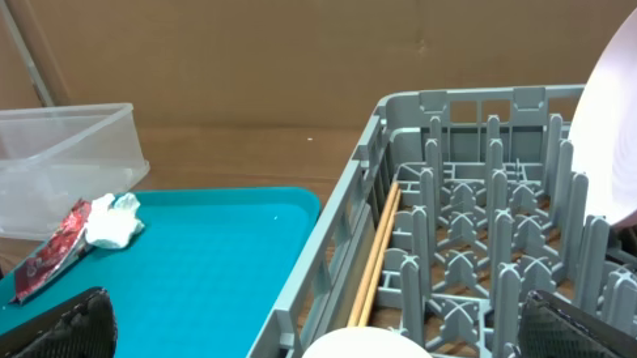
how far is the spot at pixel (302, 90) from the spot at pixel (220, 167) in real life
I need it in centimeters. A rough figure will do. 18 cm.
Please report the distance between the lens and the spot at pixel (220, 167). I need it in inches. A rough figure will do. 24 in.
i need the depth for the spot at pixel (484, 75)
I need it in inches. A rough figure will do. 22 in.
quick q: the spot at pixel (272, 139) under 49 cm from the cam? No.
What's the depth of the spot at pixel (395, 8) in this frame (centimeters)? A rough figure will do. 55 cm.
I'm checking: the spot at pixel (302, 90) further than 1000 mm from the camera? No.
